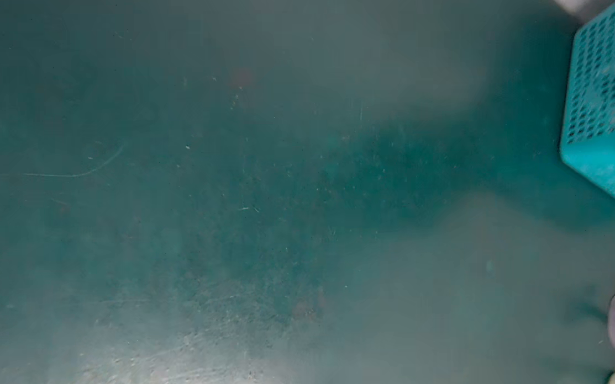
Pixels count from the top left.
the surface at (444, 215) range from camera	39.0cm
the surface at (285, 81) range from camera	31.8cm
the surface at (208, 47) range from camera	29.1cm
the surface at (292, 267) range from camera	30.7cm
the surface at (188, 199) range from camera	27.5cm
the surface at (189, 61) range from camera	28.4cm
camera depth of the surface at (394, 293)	35.3cm
